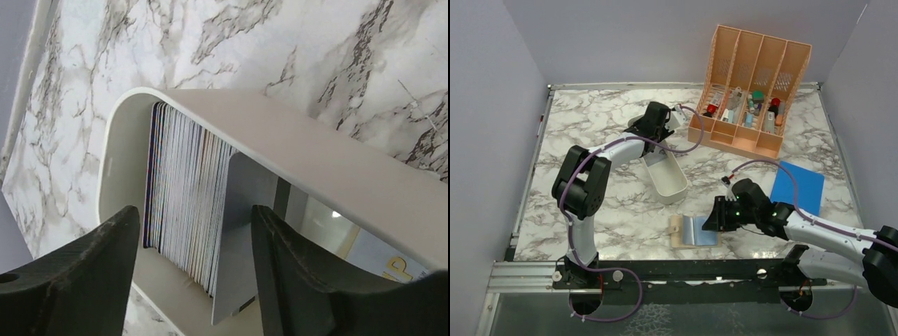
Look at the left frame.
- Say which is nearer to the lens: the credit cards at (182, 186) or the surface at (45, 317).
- The surface at (45, 317) is in front.
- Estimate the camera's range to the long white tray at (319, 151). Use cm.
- 13.3 centimeters, roughly.
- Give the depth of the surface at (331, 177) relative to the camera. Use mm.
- That's 112 millimeters.
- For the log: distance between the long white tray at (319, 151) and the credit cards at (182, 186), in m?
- roughly 0.065 meters
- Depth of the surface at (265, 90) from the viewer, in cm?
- It's roughly 19.9 centimeters from the lens.
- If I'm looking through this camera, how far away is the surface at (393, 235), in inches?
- 3.6 inches.
